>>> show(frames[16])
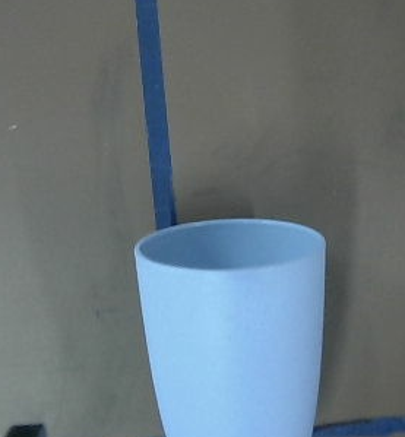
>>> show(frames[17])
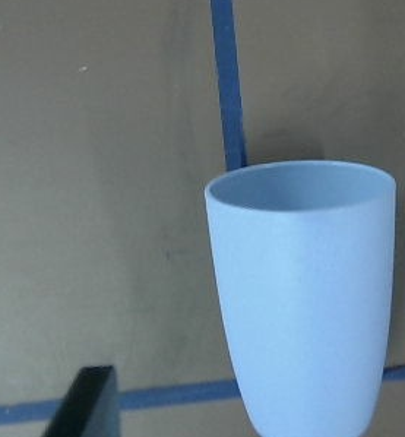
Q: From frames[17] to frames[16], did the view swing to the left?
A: no
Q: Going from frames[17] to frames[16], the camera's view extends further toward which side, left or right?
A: right
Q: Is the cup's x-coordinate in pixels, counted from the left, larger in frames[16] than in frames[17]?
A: no
